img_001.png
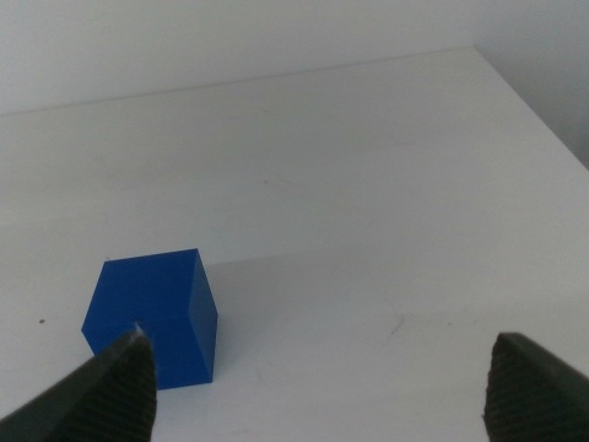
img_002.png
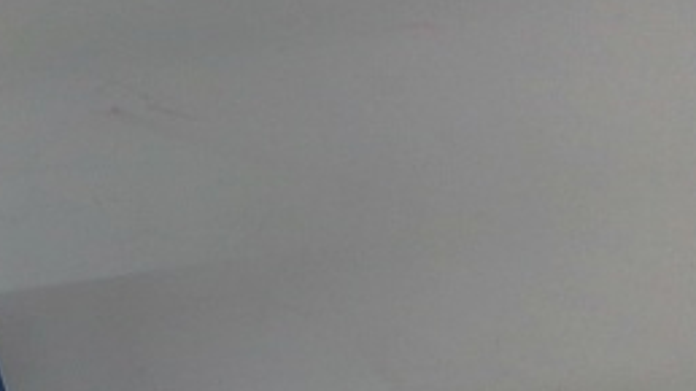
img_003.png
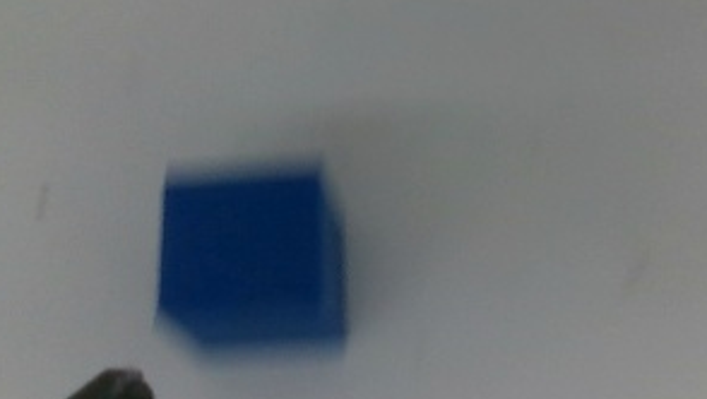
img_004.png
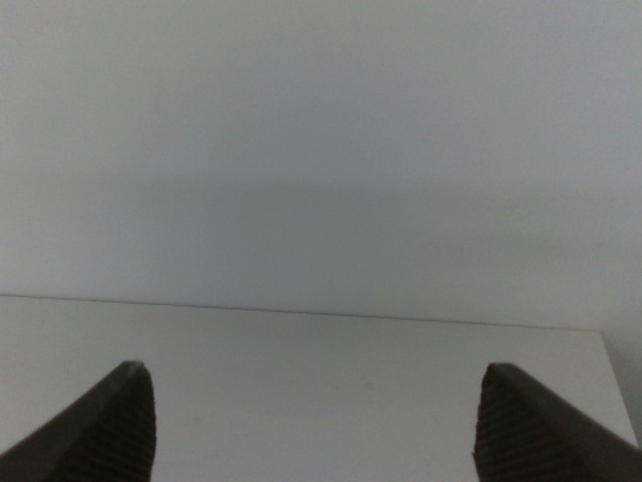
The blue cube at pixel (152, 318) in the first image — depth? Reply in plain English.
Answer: About 0.248 metres.
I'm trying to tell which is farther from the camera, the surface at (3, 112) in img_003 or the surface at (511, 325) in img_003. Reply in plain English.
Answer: Looks like the surface at (3, 112) in img_003.
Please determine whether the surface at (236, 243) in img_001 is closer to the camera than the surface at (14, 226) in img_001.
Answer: yes
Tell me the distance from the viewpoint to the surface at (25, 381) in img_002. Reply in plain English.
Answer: Depth: 0.315 metres.
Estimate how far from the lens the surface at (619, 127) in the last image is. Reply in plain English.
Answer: Close to 0.534 metres.
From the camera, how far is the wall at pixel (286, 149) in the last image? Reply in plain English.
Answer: It's about 0.556 metres away.
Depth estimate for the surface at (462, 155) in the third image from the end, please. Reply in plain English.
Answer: The surface at (462, 155) in the third image from the end sits about 0.390 metres away.
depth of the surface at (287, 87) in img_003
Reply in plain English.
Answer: Somewhere near 0.409 metres.
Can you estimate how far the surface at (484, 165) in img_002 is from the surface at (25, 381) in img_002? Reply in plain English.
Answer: Straight line: 0.155 metres.
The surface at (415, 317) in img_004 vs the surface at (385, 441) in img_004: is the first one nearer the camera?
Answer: no
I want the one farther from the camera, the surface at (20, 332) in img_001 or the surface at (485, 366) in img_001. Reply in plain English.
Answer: The surface at (20, 332) in img_001, it's more distant.
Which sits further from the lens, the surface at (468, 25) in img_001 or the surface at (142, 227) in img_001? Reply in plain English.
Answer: It would be the surface at (468, 25) in img_001.
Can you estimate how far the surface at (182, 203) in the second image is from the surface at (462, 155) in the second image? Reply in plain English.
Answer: About 0.089 metres.
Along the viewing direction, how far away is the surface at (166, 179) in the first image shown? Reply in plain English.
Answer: Its depth is about 0.458 metres.
